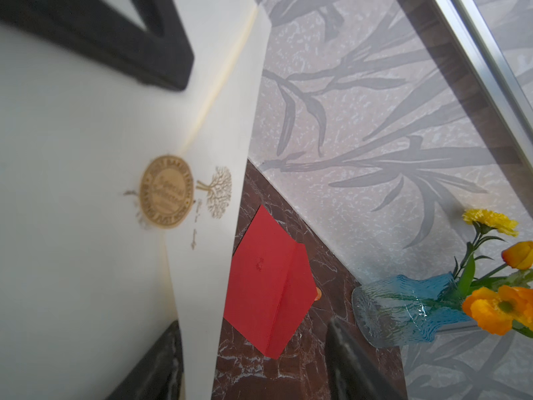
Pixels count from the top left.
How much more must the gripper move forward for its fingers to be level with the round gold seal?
1.3 cm

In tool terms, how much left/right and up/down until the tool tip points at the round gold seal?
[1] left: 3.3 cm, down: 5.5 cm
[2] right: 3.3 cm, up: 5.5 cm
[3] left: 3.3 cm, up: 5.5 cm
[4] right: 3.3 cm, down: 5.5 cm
[3]

